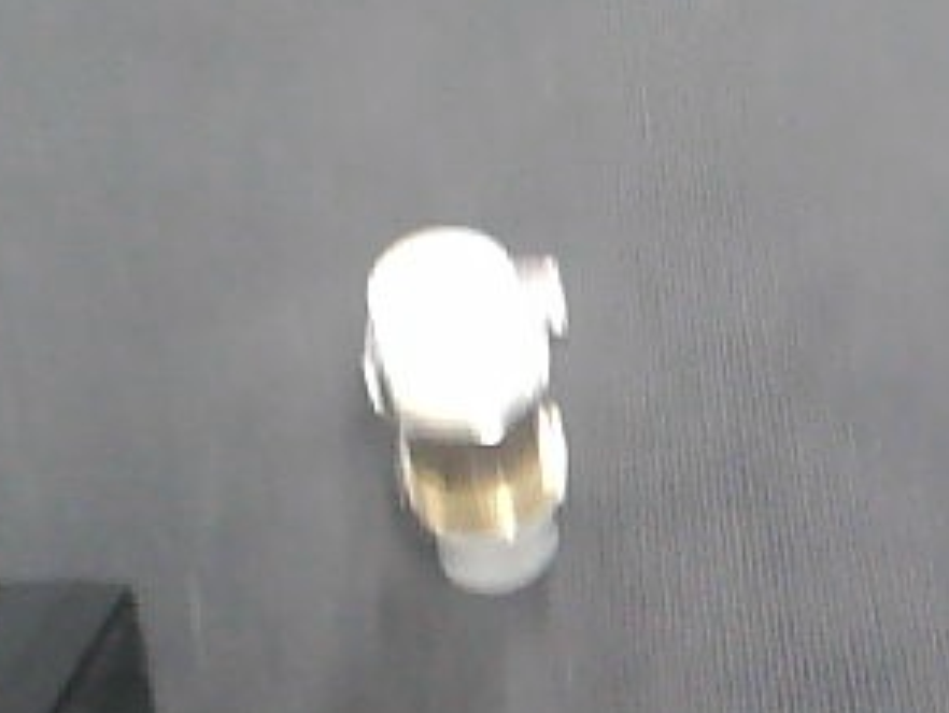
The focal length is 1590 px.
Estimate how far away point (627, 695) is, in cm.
38.9
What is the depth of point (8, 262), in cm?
47.4
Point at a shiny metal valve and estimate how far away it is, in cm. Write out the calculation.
Pixel: (463, 311)
Opposite edges: (380, 411), (557, 408)
Size in the image = √((557 − 380)² + (411 − 408)²) = 177 px
Real size ≈ 4.2 cm
Depth = focal length × real size / size in the image = 1590 × 4.2 / 177 = 37.7 cm
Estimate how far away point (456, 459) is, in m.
0.36
